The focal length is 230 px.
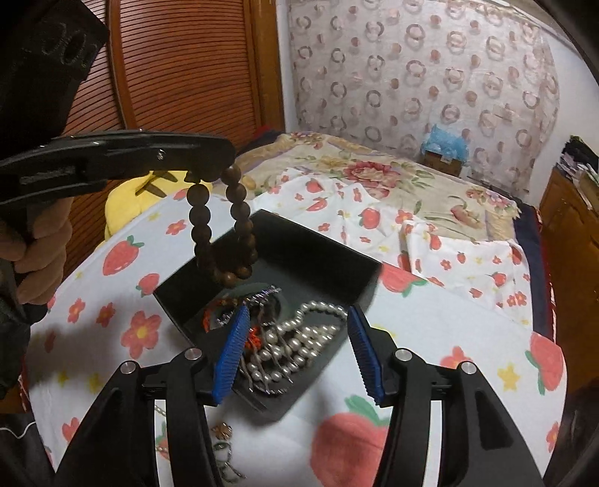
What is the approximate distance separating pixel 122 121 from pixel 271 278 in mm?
877

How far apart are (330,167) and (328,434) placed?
106.8cm

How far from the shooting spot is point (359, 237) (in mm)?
650

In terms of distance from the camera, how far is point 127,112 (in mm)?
538

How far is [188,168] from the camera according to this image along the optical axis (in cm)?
9.9

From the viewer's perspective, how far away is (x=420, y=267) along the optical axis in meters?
0.52

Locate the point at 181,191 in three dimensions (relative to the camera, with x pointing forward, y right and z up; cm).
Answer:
(39.4, -22.7, 11.8)

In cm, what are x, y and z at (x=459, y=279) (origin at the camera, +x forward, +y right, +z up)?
(49.7, 42.1, -6.9)

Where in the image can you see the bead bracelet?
[223, 232]

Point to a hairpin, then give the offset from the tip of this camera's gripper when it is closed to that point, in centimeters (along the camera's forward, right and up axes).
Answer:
[258, 300], offset (4.9, -3.3, -0.1)

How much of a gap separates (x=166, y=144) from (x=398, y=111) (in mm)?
1940

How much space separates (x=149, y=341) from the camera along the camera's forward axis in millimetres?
181

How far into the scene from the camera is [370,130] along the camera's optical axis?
1703mm

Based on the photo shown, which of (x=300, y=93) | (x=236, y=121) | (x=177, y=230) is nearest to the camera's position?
(x=177, y=230)

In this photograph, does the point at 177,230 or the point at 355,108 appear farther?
the point at 355,108

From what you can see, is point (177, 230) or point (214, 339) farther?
point (177, 230)

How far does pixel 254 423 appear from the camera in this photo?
0.13 m

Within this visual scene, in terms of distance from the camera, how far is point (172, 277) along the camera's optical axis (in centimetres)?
16.4

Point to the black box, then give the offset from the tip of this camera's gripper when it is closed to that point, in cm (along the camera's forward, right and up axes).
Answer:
(311, 259), offset (7.3, 1.0, 3.1)

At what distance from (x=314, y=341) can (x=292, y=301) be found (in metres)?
0.06
